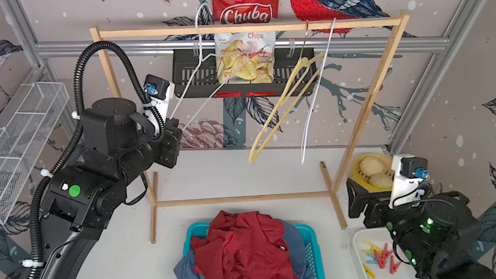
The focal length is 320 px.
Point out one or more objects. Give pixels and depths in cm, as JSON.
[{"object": "yellow plastic hanger", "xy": [257, 154], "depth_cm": 71.0}, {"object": "dark red t-shirt", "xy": [239, 250], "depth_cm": 69.8}, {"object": "red Chuba snack bag", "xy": [248, 6], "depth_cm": 85.9}]
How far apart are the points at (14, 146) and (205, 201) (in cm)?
55.5
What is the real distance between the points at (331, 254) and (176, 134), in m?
0.672
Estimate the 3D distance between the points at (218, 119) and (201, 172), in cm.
20.9
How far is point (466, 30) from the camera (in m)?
0.900
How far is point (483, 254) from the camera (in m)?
0.867
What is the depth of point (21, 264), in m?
0.907
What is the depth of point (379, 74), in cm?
72.6
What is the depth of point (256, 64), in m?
0.883
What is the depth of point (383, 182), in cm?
104.3
